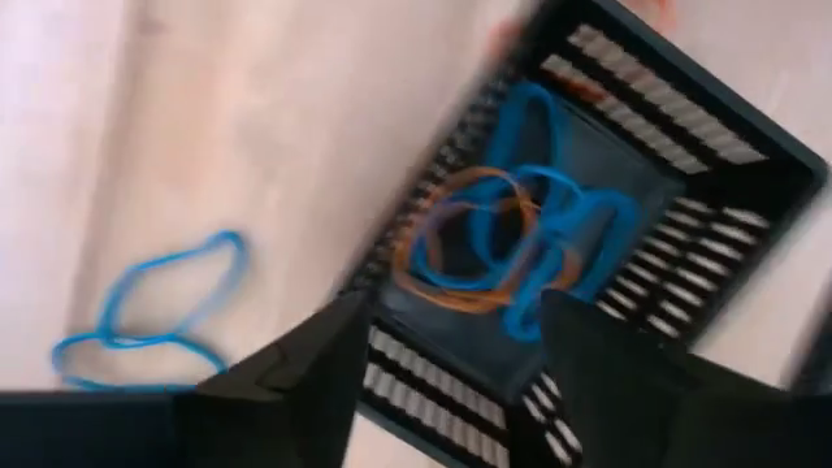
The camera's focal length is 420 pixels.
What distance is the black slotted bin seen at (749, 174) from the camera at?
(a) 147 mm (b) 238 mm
a

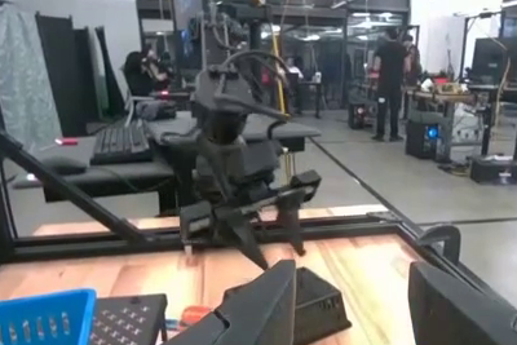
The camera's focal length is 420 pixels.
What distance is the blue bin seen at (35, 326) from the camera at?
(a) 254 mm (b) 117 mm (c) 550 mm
a

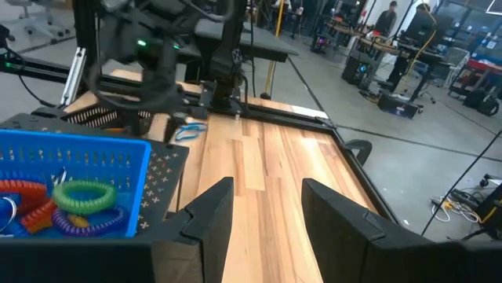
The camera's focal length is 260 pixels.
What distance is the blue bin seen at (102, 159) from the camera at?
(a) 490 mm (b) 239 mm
b

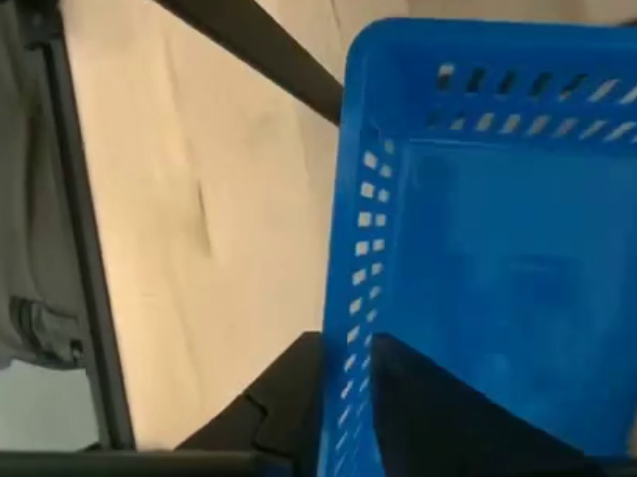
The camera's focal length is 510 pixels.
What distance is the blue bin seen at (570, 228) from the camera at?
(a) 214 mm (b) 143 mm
b

